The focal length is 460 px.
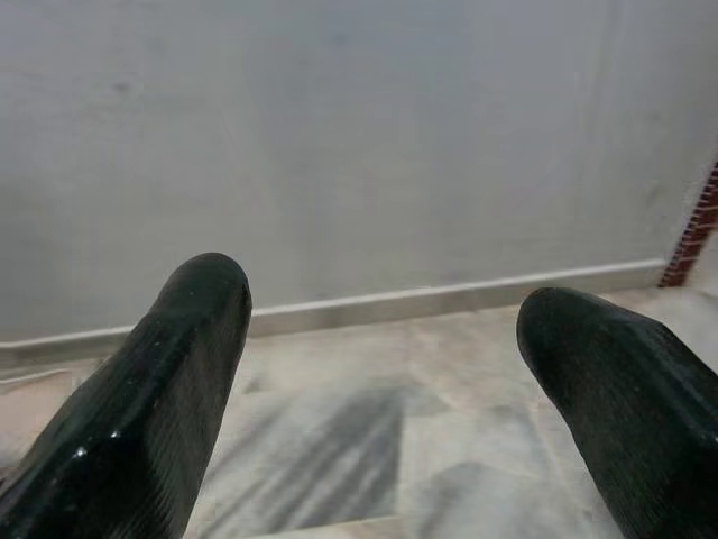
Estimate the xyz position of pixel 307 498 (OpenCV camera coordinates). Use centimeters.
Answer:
(-9.5, 43.2, 85.0)

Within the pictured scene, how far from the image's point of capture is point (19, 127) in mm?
822

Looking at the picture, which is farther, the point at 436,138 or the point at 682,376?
the point at 436,138

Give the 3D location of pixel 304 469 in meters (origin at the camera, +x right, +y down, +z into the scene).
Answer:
(-0.106, 0.395, 0.889)

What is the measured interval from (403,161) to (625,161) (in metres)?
0.473

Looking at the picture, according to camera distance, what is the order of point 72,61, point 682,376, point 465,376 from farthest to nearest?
point 465,376 → point 72,61 → point 682,376

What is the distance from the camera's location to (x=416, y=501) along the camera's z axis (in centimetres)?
83.2

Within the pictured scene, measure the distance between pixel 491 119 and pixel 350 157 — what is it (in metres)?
0.283

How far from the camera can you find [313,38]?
2.577 feet

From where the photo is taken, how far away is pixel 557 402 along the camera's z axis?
9.0cm

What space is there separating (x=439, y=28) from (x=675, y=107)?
0.502 m

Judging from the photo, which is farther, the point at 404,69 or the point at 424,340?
the point at 424,340

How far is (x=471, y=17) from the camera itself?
78.1 centimetres

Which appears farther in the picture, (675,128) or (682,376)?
(675,128)

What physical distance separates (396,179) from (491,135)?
0.205 meters

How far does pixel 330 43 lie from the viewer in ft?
2.591

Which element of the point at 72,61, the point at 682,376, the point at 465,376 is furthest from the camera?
the point at 465,376

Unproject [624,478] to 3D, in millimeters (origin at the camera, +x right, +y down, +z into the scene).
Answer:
(41, 32, 68)

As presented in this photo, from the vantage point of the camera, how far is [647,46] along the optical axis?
817 millimetres

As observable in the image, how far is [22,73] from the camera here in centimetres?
78.6

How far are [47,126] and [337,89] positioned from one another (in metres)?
0.532

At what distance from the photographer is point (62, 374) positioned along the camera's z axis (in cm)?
112.6

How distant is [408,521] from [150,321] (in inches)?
34.31
